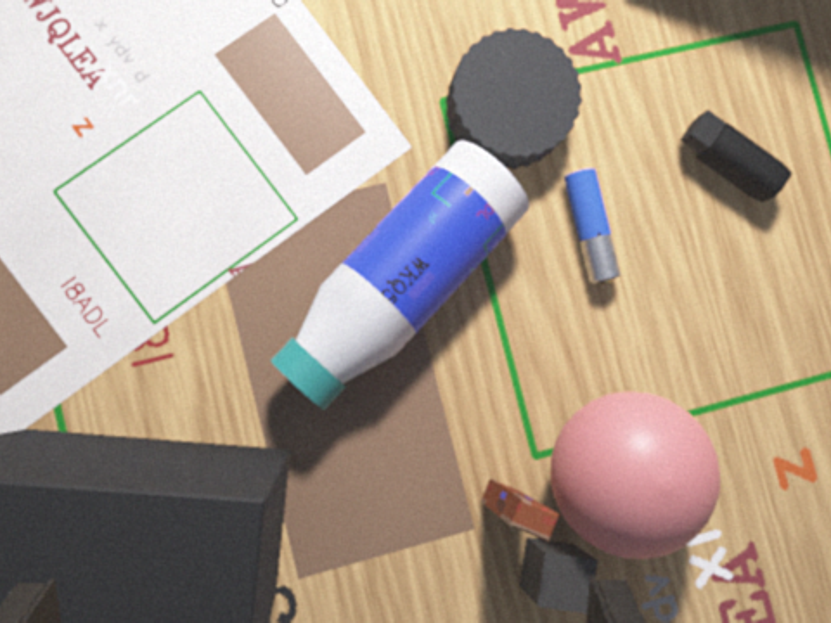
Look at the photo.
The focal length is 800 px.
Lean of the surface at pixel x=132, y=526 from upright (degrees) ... 90
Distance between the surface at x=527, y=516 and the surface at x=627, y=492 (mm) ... 38
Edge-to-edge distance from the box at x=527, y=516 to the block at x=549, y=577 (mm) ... 12
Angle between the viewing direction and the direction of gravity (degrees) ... 8
